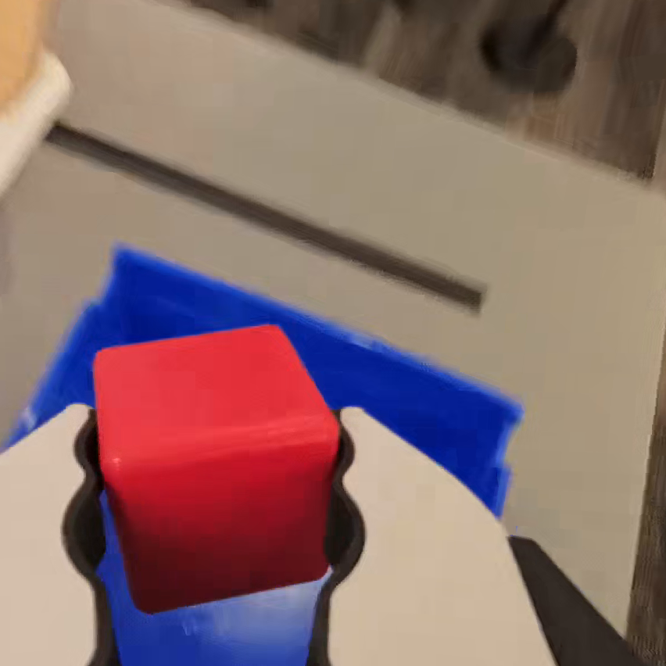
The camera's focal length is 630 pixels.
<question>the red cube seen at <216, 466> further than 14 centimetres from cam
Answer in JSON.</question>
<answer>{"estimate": false}</answer>
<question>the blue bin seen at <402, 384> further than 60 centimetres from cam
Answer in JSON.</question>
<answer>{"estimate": false}</answer>
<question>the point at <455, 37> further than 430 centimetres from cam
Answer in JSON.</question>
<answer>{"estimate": false}</answer>
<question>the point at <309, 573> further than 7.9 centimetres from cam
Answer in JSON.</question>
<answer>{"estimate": true}</answer>
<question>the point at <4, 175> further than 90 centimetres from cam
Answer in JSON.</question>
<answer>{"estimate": false}</answer>
